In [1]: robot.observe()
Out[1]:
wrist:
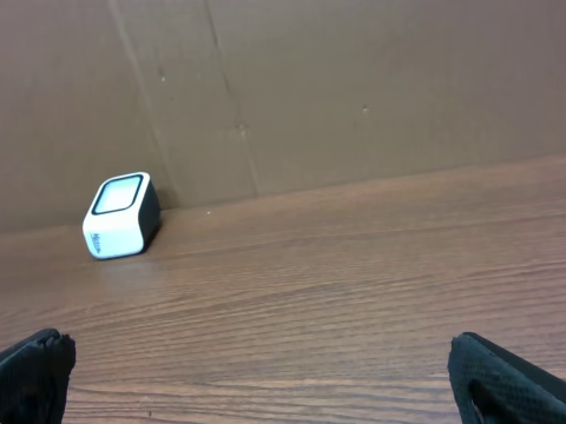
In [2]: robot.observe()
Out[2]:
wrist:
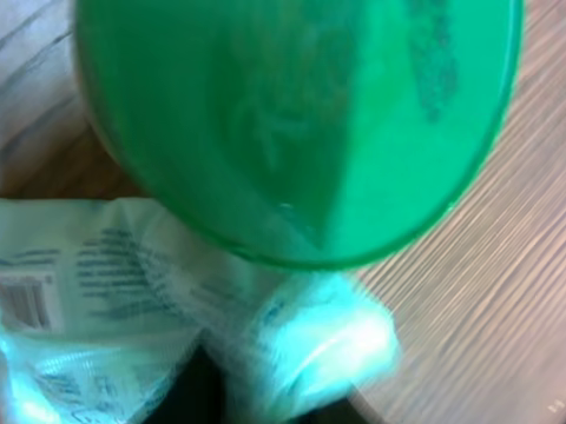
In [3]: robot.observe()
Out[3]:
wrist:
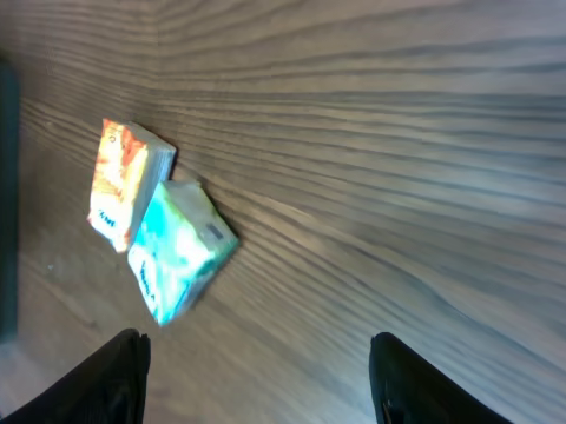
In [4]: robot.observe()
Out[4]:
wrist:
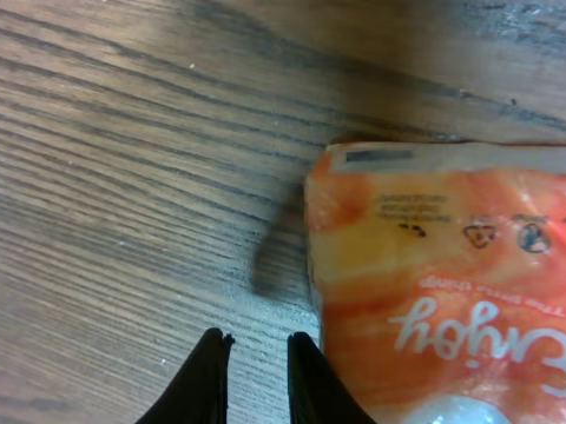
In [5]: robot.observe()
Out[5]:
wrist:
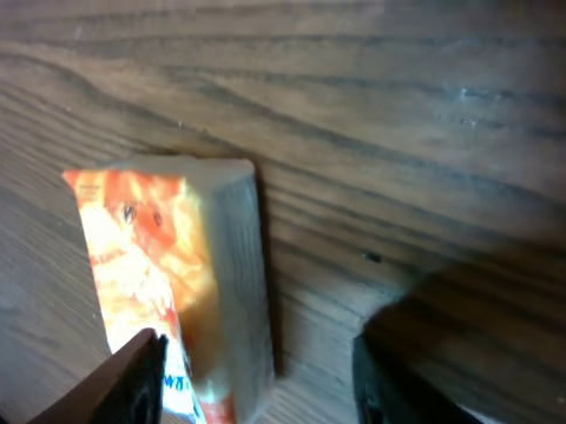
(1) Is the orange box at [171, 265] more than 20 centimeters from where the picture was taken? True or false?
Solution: false
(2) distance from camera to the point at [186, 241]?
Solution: roughly 8.5 centimeters
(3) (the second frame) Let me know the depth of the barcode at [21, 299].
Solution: roughly 10.6 centimeters
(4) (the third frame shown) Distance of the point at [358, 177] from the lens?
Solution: roughly 17.7 centimeters
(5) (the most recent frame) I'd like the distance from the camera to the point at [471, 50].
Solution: roughly 6.6 centimeters
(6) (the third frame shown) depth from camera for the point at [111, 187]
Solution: roughly 24.5 centimeters
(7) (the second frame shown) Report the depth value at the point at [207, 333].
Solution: roughly 8.2 centimeters
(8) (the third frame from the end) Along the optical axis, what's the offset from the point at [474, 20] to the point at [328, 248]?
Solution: roughly 4.3 centimeters
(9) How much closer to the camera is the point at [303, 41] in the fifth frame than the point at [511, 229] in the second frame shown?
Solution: 15.1 centimeters
